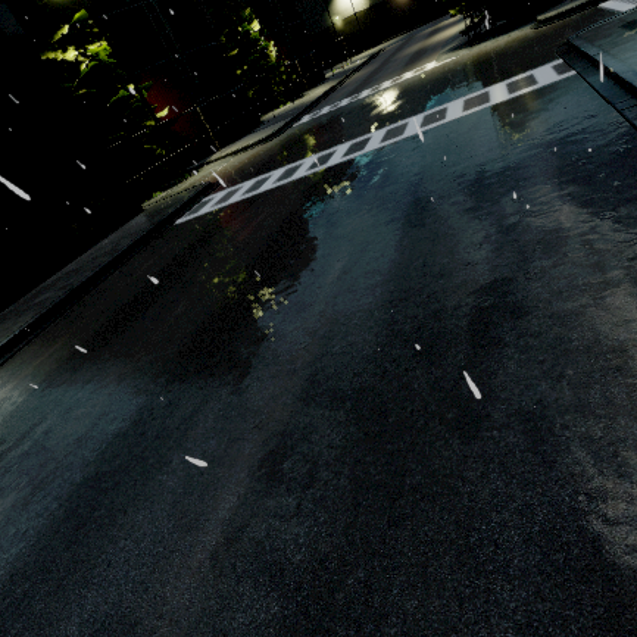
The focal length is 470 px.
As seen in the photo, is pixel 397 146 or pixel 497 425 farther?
pixel 397 146

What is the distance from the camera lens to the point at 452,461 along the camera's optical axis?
3.81 metres

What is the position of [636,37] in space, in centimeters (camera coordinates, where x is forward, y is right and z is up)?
(1212, 845, 743)

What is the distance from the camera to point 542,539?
2916 mm

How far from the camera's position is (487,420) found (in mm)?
4003

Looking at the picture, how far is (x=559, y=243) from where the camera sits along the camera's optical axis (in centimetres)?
590

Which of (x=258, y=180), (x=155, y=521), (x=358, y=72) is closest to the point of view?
(x=155, y=521)

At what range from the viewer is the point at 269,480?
15.3 ft

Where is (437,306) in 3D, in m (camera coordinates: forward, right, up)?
(5.95, 1.55, 0.14)

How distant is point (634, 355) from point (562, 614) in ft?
7.80

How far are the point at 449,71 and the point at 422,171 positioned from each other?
592 inches

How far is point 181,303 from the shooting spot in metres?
10.6

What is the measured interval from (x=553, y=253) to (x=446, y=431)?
310cm

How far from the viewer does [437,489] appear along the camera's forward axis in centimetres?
364

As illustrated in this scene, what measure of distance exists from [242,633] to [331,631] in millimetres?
745

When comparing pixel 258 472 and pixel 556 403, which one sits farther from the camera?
pixel 258 472

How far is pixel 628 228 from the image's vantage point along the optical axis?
5.48 metres

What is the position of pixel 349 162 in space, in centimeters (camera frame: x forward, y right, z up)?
(1535, 107, 489)

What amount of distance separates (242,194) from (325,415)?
48.3 feet

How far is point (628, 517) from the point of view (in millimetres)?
2764

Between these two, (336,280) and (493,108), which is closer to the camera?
(336,280)

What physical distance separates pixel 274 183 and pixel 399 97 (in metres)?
9.02

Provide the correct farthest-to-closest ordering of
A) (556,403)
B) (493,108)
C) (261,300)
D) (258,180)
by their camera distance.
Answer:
(258,180) → (493,108) → (261,300) → (556,403)
